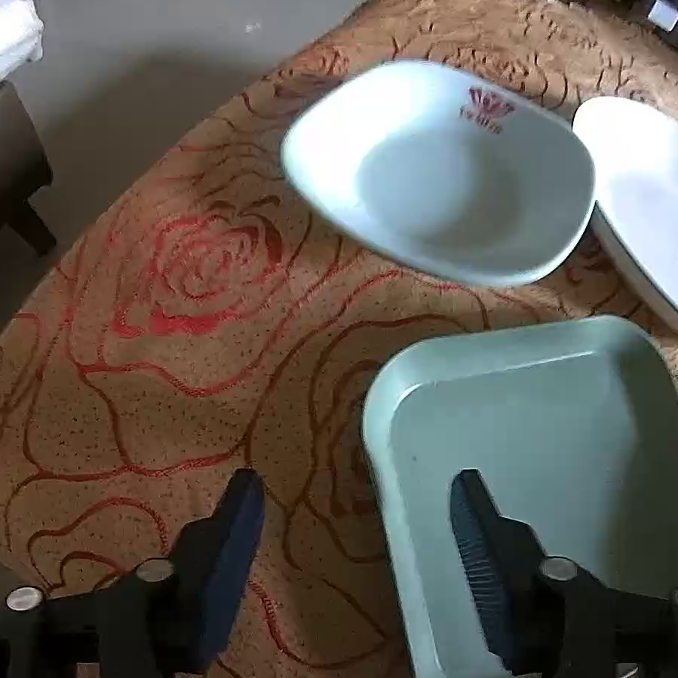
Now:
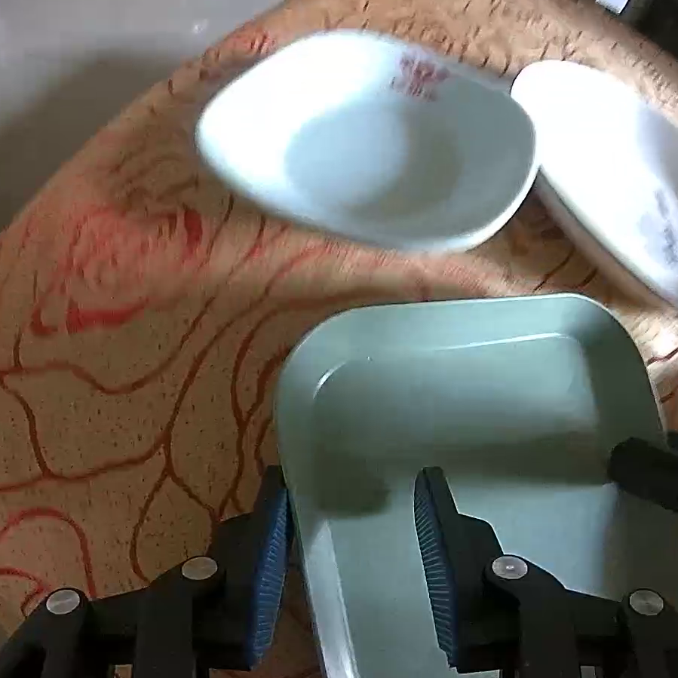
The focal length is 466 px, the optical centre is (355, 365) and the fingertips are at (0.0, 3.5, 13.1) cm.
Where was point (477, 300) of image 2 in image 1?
[533, 327]
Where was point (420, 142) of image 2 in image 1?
[486, 175]
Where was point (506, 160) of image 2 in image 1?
[566, 197]
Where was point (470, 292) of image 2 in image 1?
[526, 320]
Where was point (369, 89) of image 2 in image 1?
[440, 117]
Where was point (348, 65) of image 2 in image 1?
[420, 94]
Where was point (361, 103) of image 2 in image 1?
[431, 131]
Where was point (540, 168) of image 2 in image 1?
[596, 203]
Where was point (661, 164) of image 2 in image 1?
out of view
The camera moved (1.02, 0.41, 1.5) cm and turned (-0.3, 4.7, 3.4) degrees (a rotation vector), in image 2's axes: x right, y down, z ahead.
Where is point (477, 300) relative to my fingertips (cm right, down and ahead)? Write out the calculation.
Match in image 1: (533, 327)
Lens distortion: small
Corrected for the turn = (533, 327) rotated by (0.3, -4.7, -3.4) degrees = (488, 317)
Disparity in y = 317 - 300 = 17 px
Pixels from centre = 317 - 365 = -48 px
Depth = (focal length * move down - pixels from centre * move ahead) / disparity = (466 * 0.41 - (-48) * 1.5) / 17 = (191.06 - (-72)) / 17 = 263.06 / 17 = 15.5 cm
Right of the camera = (x - centre x) * depth / focal length = (477 - 355) * 15.5 / 466 = 4.1 cm
Down from the camera = (y - centre y) * depth / focal length = (300 - 365) * 15.5 / 466 = -2.2 cm
Offset = (right, down, depth) - fingertips = (4.1, -2.2, 15.5) - (0.0, 3.5, 13.1) = (4.1, -5.7, 2.4) cm
Between the fingers? no
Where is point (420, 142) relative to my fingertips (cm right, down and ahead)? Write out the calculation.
Match in image 1: (486, 175)
Lens distortion: significant, but it mostly cancels in the depth
Corrected for the turn = (486, 175) rotated by (0.3, -4.7, -3.4) degrees = (435, 169)
Disparity in y = 169 - 142 = 27 px
Pixels from centre = 169 - 365 = -196 px
Depth = (focal length * move down - pixels from centre * move ahead) / disparity = (466 * 0.41 - (-196) * 1.5) / 27 = (191.06 - (-294)) / 27 = 485.06 / 27 = 18.0 cm
Right of the camera ≈ 2.8 cm
Down from the camera ≈ -9.4 cm
Offset = (right, down, depth) - fingertips = (2.8, -9.4, 18.0) - (0.0, 3.5, 13.1) = (2.8, -12.9, 4.9) cm
Between the fingers? no
